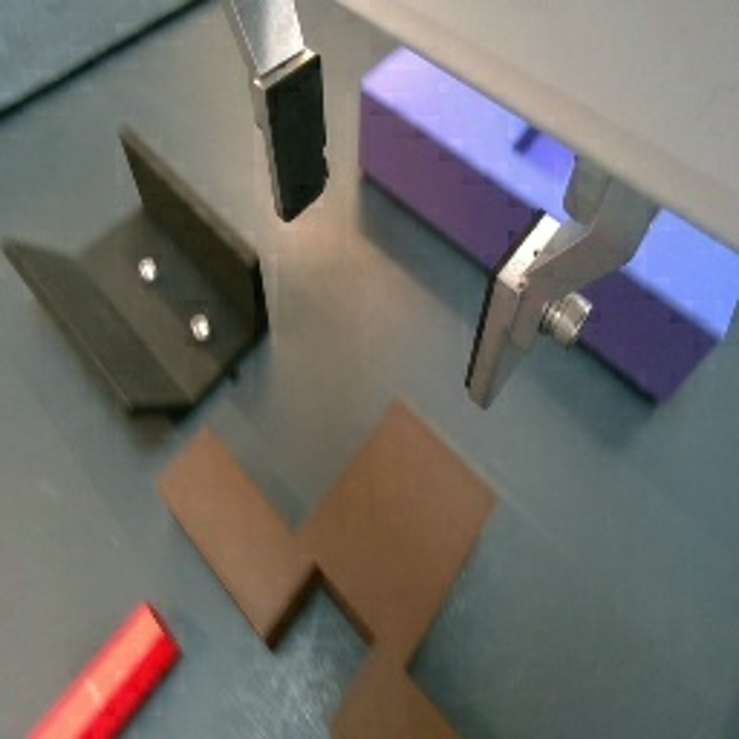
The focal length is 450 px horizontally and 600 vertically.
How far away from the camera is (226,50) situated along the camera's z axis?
1.301ft

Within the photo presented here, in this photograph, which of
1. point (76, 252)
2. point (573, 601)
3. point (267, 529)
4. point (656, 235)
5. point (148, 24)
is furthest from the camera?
point (148, 24)

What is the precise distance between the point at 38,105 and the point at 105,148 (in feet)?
0.243

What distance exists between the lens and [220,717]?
0.190 metres

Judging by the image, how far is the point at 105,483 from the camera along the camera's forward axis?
0.230 meters

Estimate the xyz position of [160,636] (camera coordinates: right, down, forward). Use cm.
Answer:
(-8.3, 8.3, 18.4)

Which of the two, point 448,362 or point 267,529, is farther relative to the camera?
point 448,362

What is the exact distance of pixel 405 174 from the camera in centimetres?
30.4

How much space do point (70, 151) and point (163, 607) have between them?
27.3cm

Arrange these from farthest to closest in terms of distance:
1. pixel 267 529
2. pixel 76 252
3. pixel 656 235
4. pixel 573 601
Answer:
pixel 76 252 > pixel 656 235 > pixel 573 601 > pixel 267 529

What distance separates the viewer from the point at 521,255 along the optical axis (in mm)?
110

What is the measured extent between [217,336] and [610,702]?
0.789ft

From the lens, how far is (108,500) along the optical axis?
0.227 metres

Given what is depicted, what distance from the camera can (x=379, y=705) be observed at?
0.167 meters

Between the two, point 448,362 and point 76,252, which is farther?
point 76,252

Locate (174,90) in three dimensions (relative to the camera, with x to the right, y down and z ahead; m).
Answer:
(-0.155, -0.173, 0.370)

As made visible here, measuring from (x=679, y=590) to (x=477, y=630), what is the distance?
10.3 cm

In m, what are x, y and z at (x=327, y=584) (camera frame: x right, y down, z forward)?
(-0.015, 0.070, 0.195)

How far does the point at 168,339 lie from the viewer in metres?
0.261

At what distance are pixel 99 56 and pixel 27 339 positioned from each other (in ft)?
0.732

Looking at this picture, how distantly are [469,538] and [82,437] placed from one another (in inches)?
8.02

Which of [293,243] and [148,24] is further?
[148,24]

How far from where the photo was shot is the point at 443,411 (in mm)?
255
